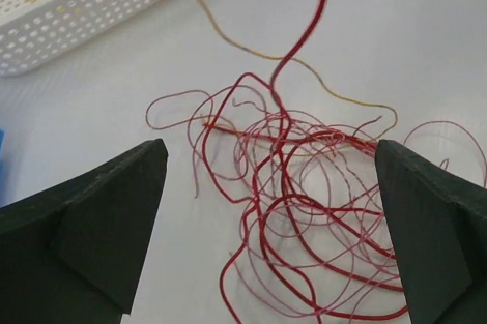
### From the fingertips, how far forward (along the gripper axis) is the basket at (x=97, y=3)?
10.0 inches

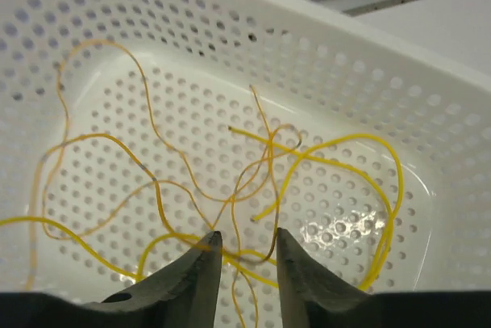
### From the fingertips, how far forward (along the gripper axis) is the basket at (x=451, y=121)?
2.8 inches

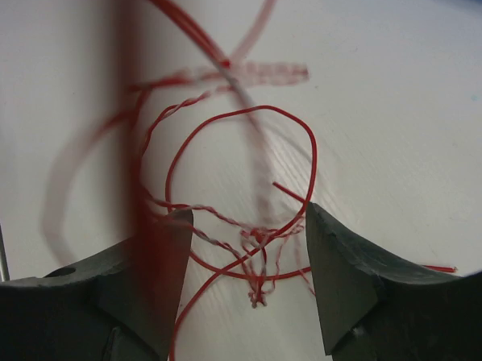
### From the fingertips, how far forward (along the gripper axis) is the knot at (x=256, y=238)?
1.4 inches

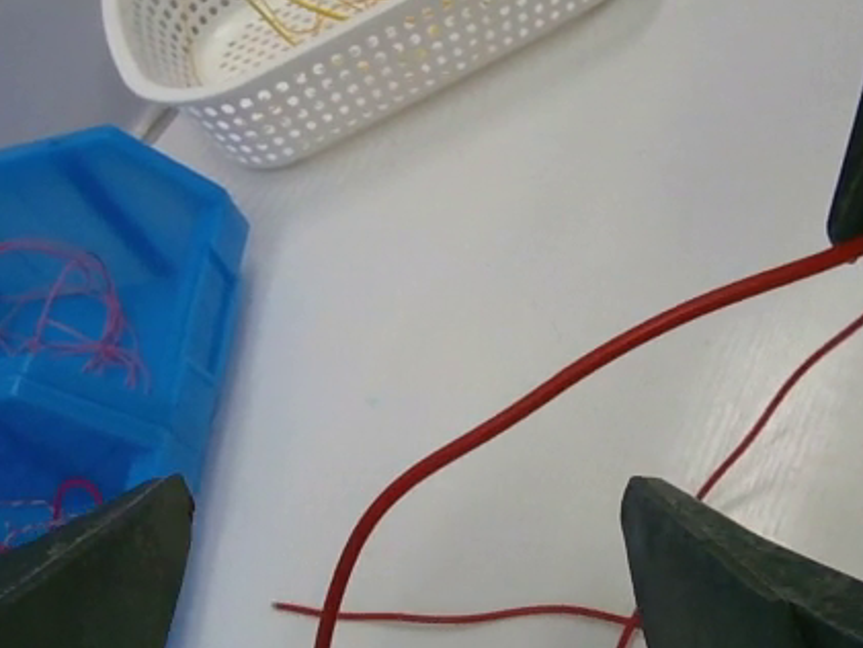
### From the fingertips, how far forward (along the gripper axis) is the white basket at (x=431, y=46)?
15.1 inches

